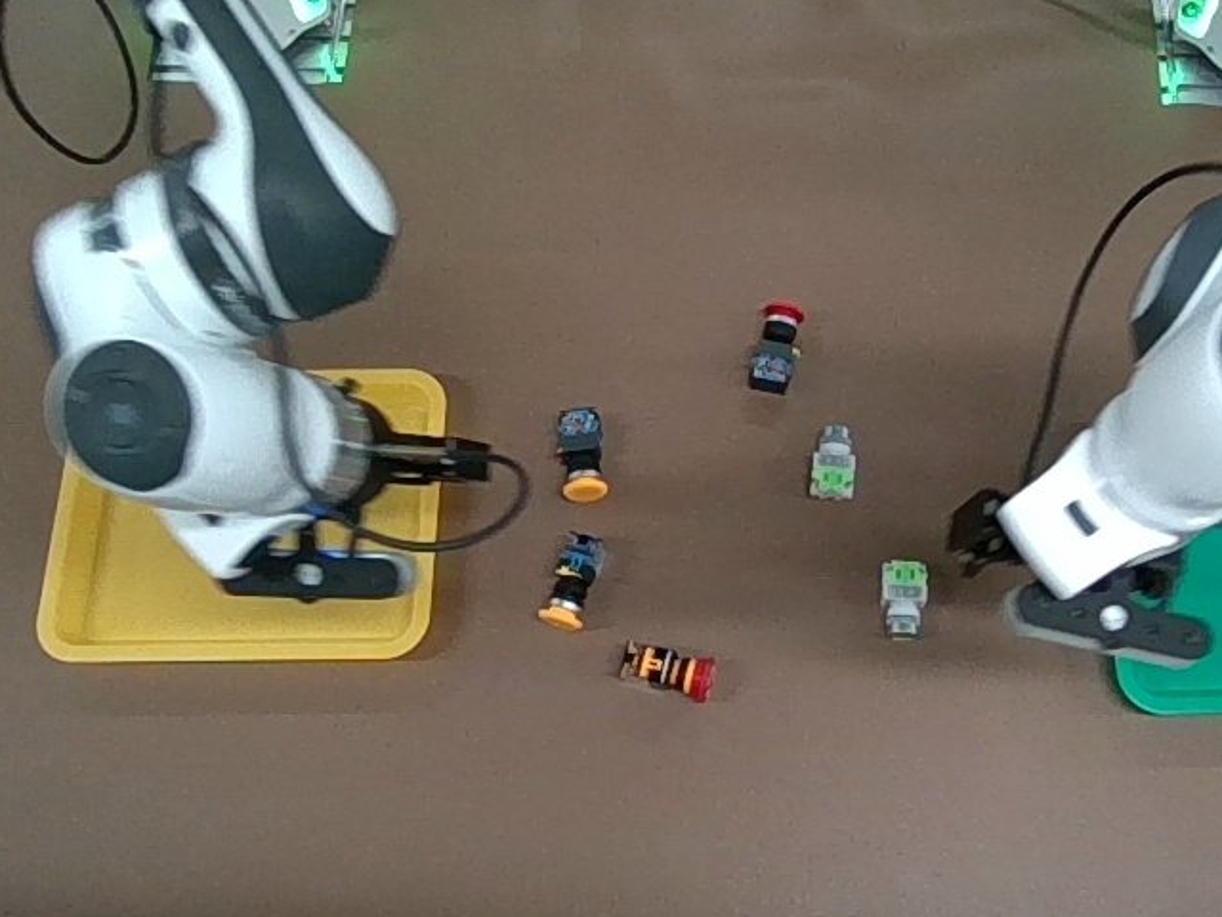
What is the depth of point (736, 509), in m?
1.109
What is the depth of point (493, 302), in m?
1.178
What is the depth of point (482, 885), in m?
1.007
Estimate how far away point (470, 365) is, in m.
1.152
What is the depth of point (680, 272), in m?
1.187
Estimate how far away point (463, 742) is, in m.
1.043
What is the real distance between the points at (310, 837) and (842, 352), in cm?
62.7
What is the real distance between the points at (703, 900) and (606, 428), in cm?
41.8
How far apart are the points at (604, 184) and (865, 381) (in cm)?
32.6
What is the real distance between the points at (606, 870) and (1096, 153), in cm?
81.9
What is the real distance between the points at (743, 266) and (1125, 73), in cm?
44.0
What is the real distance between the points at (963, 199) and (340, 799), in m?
0.789
